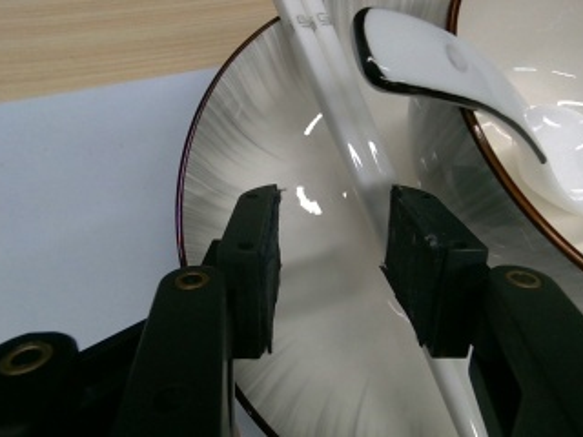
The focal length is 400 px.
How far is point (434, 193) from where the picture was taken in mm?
90

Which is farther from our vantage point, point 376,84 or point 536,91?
point 536,91

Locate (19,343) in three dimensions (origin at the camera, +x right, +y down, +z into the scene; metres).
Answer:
(-0.042, 0.019, 0.062)

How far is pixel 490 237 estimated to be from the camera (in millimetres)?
89

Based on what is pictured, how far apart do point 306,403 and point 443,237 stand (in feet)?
0.218

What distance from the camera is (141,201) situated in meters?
0.143

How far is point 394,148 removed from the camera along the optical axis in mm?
153

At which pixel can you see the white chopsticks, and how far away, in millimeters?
(350, 128), 108 millimeters

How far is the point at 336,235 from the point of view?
0.454 ft

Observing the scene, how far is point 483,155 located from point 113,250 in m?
0.117

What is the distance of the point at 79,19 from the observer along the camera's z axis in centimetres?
18.9

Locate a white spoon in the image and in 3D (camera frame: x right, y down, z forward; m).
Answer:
[505,117], at (0.046, -0.022, 0.083)

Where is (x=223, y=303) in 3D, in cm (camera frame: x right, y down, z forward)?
(-1.1, 1.4, 6.6)

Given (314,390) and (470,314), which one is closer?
(470,314)

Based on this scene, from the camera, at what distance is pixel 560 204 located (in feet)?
0.437

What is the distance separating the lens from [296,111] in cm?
14.8

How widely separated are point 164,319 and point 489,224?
0.231ft

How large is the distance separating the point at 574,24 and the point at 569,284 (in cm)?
8.8

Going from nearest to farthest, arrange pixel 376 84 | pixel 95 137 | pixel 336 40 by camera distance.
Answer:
pixel 376 84, pixel 336 40, pixel 95 137

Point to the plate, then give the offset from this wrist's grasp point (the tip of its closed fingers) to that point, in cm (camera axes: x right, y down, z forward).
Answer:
(223, 164), offset (-3.7, -2.4, 1.7)

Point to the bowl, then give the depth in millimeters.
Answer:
(582, 261), 74 millimeters
